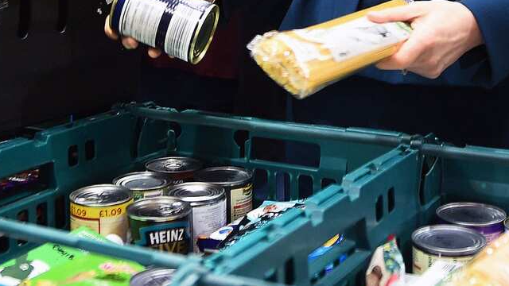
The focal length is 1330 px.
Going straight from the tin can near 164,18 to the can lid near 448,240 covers 0.4 metres.
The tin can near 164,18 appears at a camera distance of 1.4 metres.
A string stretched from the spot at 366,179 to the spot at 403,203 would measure 0.1 metres.
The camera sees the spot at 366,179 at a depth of 1.3 metres.
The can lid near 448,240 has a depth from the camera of 1.4 metres.
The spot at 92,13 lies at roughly 1.6 metres from the camera.
